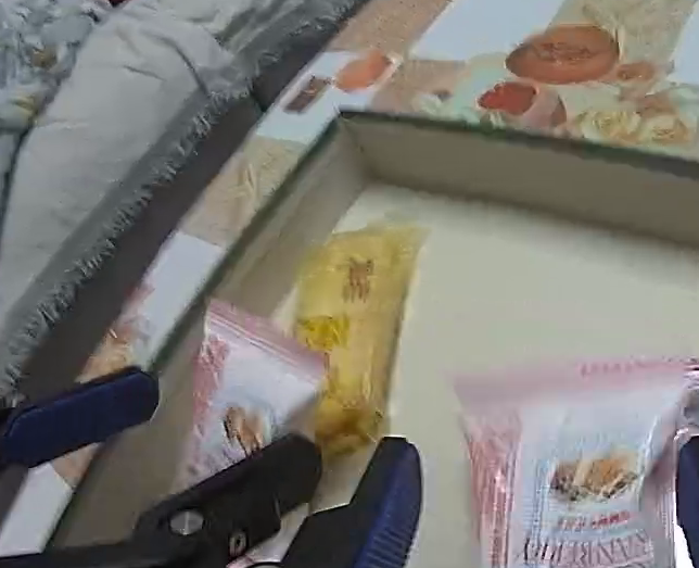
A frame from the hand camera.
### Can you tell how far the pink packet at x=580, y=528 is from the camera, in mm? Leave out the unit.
139

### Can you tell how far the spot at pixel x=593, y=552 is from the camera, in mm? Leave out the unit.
134

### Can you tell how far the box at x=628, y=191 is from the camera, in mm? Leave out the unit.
184

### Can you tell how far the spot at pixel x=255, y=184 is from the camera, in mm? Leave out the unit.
312

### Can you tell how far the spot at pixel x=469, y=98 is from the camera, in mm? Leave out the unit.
278

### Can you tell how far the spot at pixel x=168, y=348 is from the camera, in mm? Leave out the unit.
227

